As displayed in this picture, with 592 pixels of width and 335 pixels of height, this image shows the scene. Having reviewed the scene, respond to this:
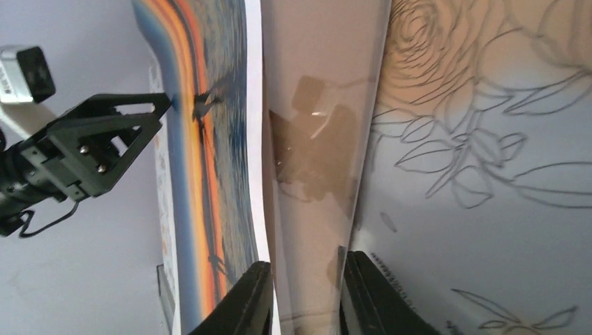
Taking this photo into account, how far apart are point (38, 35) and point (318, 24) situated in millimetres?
503

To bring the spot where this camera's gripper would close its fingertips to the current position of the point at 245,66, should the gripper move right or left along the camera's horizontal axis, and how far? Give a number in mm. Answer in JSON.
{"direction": "left", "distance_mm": 26}

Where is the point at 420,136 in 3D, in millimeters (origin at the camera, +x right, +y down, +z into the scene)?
(32, -9, 78)

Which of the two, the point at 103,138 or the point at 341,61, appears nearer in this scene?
the point at 341,61

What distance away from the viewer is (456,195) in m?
0.07

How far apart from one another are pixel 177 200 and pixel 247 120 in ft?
0.80

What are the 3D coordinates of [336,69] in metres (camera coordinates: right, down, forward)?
(0.013, -0.033, 0.098)

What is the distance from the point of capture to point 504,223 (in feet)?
0.21

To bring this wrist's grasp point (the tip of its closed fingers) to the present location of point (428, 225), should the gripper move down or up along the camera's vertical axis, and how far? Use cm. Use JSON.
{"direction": "up", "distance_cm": 1.9}

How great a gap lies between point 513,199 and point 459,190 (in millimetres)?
11

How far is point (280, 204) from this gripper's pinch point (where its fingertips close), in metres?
0.04

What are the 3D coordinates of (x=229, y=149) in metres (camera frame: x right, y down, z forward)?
(-0.039, -0.012, 0.170)

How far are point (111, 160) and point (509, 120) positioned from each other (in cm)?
29.7

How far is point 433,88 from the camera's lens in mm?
73

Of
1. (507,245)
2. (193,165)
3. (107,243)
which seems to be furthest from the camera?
(107,243)

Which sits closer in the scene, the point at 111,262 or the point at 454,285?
the point at 454,285

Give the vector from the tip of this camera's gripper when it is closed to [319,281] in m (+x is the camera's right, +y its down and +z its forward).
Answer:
(0.007, 0.010, 0.022)

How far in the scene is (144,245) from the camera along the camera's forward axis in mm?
620

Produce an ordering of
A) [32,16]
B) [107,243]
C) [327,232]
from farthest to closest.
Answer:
[107,243]
[32,16]
[327,232]

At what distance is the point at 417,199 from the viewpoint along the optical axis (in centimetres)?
8.1

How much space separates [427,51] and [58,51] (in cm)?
54.0

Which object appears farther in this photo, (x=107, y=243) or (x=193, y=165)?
(x=107, y=243)

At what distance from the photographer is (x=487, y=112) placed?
0.06 metres

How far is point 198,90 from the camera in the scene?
0.22 metres

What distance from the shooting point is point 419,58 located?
0.07 metres

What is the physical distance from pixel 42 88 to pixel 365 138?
300 mm

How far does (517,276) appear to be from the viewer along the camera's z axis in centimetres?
6.2
